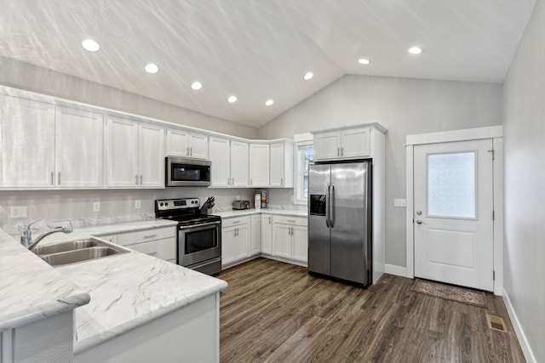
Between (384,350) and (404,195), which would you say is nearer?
(384,350)

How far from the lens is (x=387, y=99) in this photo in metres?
4.18

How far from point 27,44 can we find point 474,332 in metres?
5.10

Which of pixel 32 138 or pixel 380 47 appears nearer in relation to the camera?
pixel 32 138

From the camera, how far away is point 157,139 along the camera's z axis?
367 centimetres

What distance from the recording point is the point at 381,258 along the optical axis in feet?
13.2

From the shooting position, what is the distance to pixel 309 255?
4.11 m

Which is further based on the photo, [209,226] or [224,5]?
[209,226]

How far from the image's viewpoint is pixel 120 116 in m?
3.29

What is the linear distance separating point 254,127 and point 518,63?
4.22 meters

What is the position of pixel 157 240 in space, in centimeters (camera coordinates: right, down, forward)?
(-142, 72, 333)

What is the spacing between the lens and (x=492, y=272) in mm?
3395

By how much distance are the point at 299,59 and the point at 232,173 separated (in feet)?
7.00

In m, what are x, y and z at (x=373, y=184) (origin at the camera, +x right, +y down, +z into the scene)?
(1.39, 0.04, 3.73)

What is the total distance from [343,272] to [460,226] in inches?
65.4

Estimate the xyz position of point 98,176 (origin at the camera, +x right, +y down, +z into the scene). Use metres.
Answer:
(-1.99, -0.06, 3.09)

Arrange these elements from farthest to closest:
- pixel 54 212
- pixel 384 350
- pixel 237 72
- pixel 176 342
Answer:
pixel 237 72 > pixel 54 212 > pixel 384 350 > pixel 176 342

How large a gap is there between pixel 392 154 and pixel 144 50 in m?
3.62

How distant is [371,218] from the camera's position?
146 inches

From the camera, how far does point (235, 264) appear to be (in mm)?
4512

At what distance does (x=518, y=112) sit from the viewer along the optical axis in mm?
2482

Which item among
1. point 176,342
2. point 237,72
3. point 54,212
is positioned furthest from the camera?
point 237,72

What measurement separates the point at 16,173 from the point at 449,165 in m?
4.95
